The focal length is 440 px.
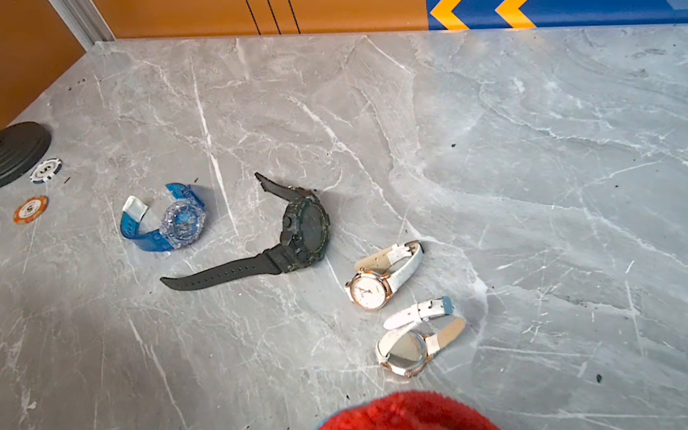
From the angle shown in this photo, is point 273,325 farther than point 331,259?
No

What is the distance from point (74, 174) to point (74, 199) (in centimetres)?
5.0

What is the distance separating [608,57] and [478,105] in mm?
141

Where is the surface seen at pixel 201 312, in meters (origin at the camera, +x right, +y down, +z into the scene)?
(-0.119, 0.078, 0.383)

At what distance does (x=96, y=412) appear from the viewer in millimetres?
351

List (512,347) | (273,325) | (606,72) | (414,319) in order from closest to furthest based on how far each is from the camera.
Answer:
(414,319) → (512,347) → (273,325) → (606,72)

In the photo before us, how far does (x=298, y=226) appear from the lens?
348 millimetres

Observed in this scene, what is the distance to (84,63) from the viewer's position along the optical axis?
2.550ft

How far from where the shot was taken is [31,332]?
1.388 ft

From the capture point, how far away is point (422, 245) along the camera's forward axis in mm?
351

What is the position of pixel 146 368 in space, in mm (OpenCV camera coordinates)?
(-157, 115, 363)

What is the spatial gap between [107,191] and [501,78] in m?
0.46

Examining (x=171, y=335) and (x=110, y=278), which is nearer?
(x=171, y=335)

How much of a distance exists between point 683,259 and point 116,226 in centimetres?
51.4

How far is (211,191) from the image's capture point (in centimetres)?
47.8

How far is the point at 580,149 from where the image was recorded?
14.99 inches

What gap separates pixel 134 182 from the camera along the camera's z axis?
526 mm

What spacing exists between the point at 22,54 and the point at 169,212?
53.9 cm

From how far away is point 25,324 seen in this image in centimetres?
43.0

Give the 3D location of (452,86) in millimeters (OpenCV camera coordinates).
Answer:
(120, -130, 481)

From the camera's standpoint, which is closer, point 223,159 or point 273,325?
point 273,325

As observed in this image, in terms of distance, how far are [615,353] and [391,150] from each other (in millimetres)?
258

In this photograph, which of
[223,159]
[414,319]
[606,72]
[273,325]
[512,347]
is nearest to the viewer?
[414,319]
